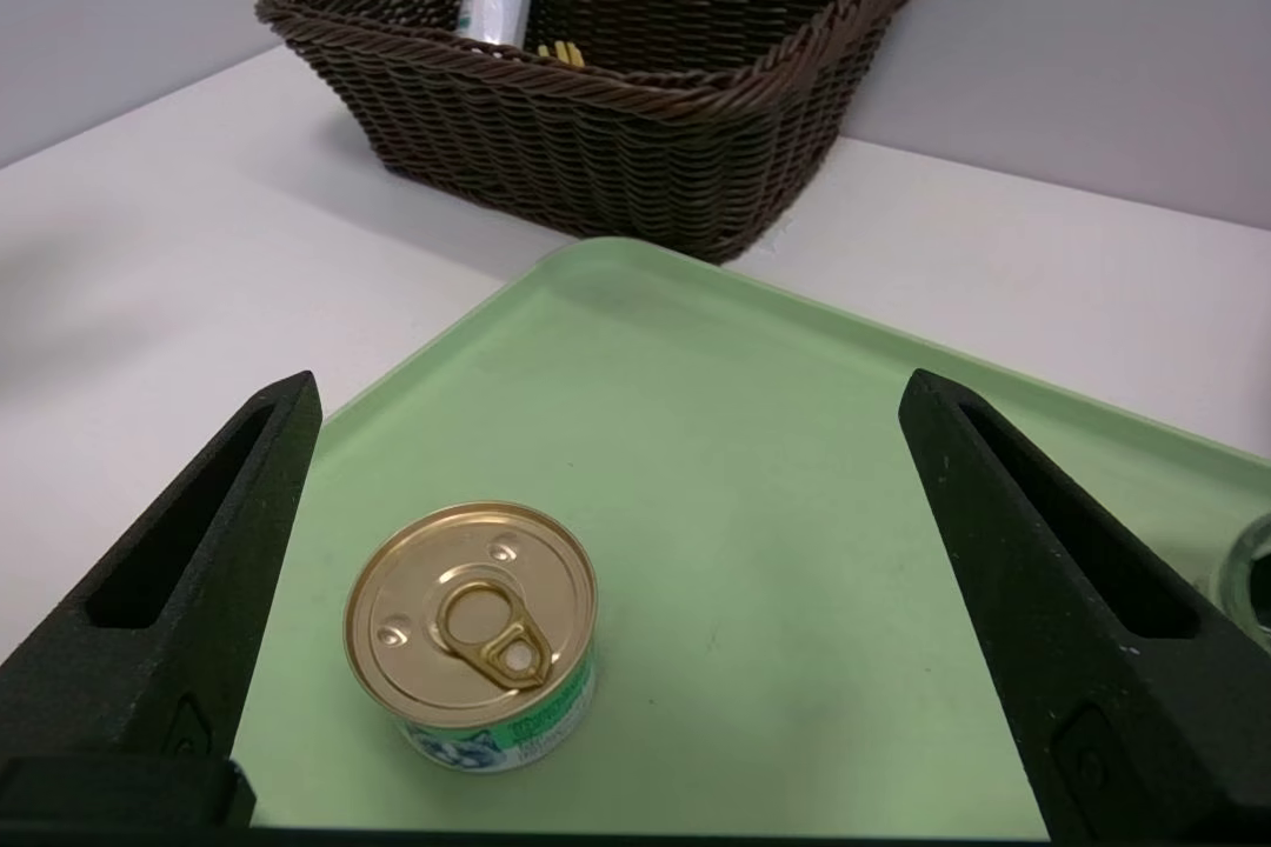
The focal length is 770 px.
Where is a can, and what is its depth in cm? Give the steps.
Location: (474, 592)
Opposite edges: (470, 504), (470, 771)
Apparent size = 771 - 504 = 267 px
True size: about 7.1 cm
Depth = focal length * true size / apparent size = 770 * 7.1 / 267 = 20.5 cm
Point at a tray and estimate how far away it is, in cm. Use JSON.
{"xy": [647, 398], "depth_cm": 29.6}
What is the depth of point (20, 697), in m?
0.063
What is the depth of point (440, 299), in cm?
36.1
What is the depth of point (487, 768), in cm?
19.8
